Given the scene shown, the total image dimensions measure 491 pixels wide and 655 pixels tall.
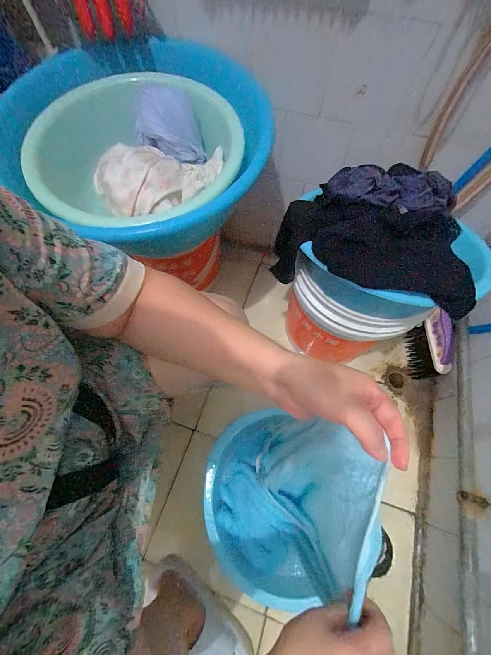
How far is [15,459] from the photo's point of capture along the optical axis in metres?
0.23

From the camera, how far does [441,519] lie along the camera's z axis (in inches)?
24.68

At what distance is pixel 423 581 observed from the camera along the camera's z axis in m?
0.60

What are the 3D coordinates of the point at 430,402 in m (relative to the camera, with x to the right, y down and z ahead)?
(0.507, 0.204, 0.726)

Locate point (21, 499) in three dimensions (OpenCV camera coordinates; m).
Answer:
(-0.198, 0.151, 0.234)

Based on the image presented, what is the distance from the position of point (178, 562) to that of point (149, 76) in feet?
3.39

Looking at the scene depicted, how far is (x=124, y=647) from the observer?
0.900 feet

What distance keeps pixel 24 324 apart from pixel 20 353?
0.091 ft

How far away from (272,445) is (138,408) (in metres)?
0.31

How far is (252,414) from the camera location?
61.2 cm

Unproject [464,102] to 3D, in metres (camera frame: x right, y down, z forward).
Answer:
(0.382, -0.392, 0.463)

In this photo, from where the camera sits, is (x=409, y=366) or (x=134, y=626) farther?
(x=409, y=366)

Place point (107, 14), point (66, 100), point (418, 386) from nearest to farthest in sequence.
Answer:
point (107, 14) → point (66, 100) → point (418, 386)

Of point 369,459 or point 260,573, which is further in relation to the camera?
point 260,573

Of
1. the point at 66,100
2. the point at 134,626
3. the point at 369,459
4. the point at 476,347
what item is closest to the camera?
the point at 369,459

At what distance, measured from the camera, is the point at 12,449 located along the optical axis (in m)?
0.23

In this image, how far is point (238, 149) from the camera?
1.639 feet

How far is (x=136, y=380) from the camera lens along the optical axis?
1.187ft

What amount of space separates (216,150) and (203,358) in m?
0.46

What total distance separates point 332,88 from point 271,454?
711 mm

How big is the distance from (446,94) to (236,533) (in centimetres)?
90.8

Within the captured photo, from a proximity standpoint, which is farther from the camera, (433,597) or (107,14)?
(433,597)

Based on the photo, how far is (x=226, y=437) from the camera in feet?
2.04
